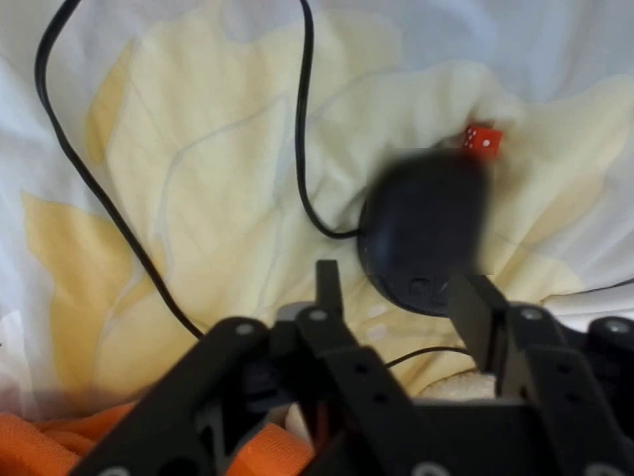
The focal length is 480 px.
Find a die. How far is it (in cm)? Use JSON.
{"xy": [483, 141], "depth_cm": 27.6}
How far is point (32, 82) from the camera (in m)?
0.250
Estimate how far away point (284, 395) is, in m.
0.120
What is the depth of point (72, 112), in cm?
25.8
